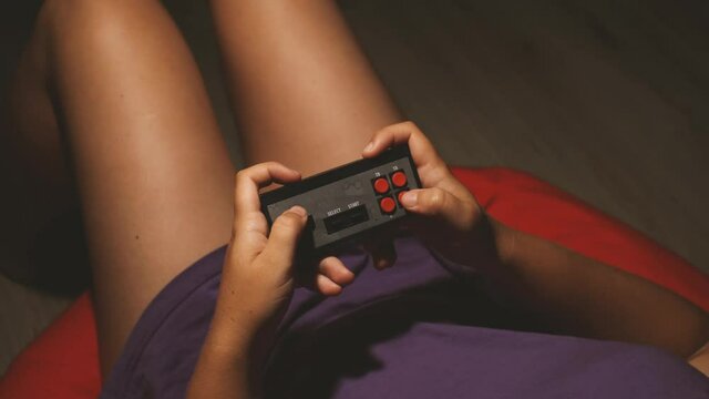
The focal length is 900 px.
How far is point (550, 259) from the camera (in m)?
0.76
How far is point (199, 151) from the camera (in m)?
0.85
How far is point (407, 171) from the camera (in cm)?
69.7
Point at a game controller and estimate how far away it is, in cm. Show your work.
Position in the image: (347, 198)
Edge pixels: (269, 225), (418, 174)
Span in the image = √((418 − 269)² + (225 − 174)²) = 157 px
Actual span ≈ 12.0 cm
Depth = focal length × actual span / span in the image = 900 × 12.0 / 157 = 68.8 cm
